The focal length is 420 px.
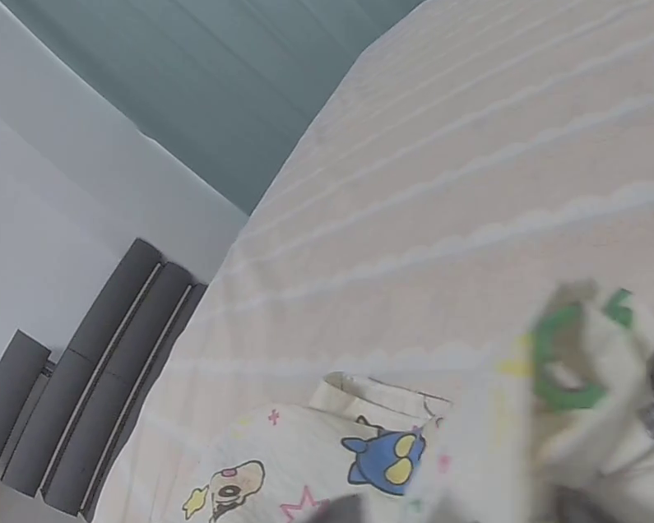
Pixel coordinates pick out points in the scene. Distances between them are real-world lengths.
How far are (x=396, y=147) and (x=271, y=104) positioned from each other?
5.038 feet

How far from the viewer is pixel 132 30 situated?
5.624 ft

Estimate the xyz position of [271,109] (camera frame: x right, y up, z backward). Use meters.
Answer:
(-0.256, 0.654, -1.847)

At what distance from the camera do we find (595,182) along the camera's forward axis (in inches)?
7.14

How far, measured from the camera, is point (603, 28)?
0.267 meters

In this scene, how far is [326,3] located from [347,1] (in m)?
0.080

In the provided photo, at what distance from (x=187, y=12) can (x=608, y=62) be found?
1771 millimetres

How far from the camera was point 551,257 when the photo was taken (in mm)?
176

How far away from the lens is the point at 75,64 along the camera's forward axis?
1.931 meters

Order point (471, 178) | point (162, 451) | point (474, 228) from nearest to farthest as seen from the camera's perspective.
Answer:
point (474, 228) → point (471, 178) → point (162, 451)

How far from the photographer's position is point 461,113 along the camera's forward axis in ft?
1.196

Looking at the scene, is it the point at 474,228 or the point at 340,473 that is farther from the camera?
the point at 474,228

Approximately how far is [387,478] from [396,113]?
455 mm

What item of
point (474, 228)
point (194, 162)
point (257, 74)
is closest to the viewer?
point (474, 228)

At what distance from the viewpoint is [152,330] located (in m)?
1.974

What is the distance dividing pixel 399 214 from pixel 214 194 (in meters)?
2.137

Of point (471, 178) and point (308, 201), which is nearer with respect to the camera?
point (471, 178)

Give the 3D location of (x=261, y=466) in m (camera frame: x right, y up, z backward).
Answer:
(-0.035, -0.096, -0.194)

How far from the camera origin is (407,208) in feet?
1.060

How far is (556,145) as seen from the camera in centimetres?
22.4

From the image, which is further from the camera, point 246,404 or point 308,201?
point 308,201

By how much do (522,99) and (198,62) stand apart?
5.843 ft

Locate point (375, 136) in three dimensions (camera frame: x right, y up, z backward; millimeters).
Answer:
(56, 154, -515)
